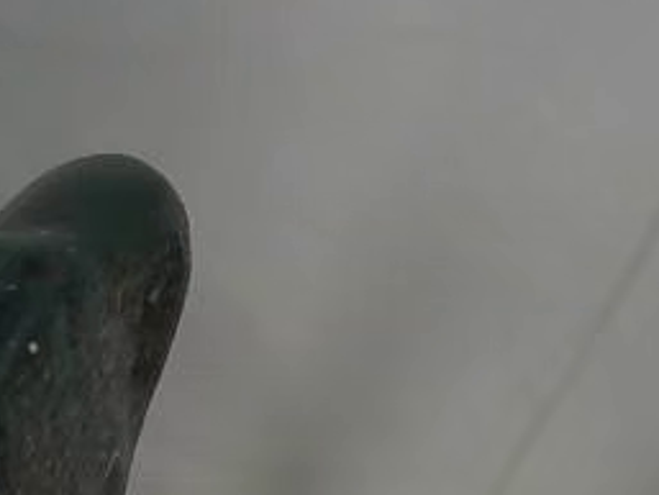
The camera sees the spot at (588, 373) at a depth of 88 cm.
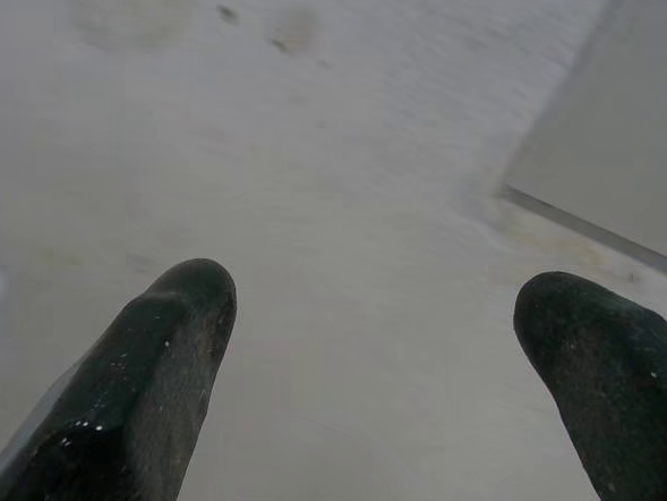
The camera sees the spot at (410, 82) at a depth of 25 cm.
